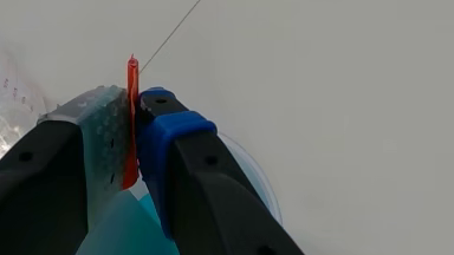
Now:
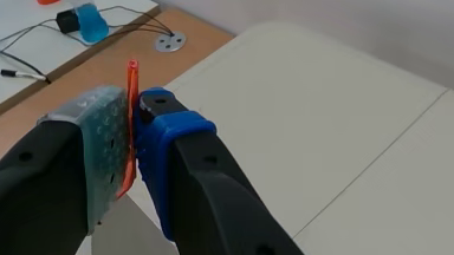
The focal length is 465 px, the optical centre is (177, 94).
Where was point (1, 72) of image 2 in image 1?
out of view
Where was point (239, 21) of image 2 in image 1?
out of view
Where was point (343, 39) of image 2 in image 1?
out of view
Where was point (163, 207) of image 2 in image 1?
on the gripper
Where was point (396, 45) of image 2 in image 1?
out of view
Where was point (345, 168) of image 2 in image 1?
out of view
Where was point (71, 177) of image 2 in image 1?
on the gripper
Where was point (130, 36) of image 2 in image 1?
out of view
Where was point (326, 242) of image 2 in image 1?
[226, 16]
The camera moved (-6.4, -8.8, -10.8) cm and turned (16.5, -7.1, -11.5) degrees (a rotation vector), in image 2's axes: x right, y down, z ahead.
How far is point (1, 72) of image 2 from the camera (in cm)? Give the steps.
Same point in image 1: out of view, so can't triangulate
Depth ~ 112.3 cm
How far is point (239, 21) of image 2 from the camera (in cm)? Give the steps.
Same point in image 1: out of view, so can't triangulate
Depth ~ 101.9 cm
